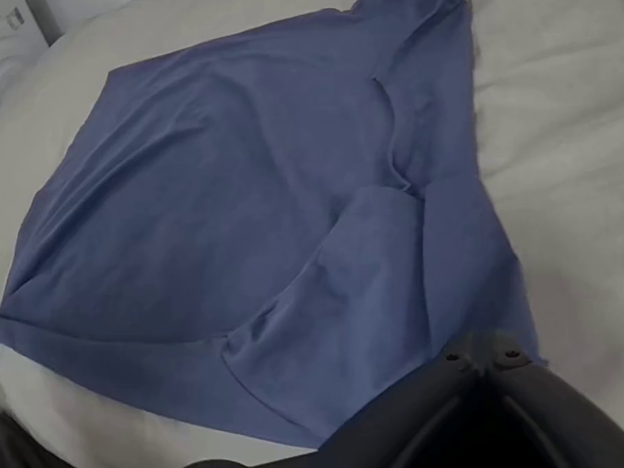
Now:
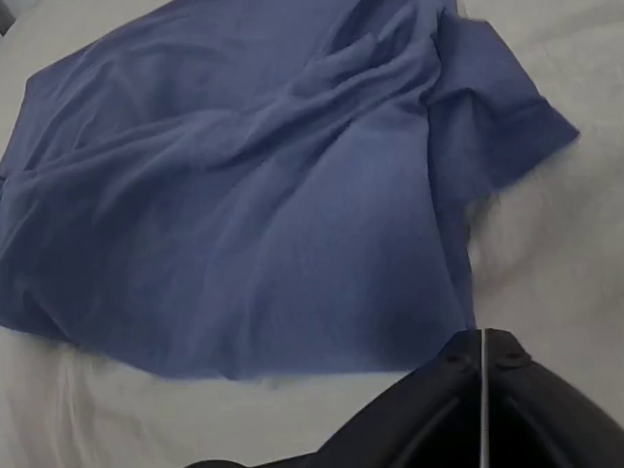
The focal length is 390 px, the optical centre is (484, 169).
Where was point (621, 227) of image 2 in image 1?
[566, 152]
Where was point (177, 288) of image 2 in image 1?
[281, 189]
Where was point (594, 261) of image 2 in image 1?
[549, 167]
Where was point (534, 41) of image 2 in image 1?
[520, 63]
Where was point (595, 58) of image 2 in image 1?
[557, 72]
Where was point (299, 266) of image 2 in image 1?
[378, 164]
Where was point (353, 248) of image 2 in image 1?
[413, 152]
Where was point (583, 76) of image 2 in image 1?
[548, 80]
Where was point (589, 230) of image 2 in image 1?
[547, 153]
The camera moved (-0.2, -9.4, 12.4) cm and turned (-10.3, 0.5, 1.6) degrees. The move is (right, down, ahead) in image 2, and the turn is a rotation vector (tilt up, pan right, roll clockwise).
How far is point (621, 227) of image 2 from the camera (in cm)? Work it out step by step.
In image 1: (566, 152)
Lens distortion: too large to triangulate
Depth ≈ 16.7 cm
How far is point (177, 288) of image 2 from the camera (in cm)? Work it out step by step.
In image 1: (281, 189)
Lens distortion: too large to triangulate
Depth ≈ 16.1 cm
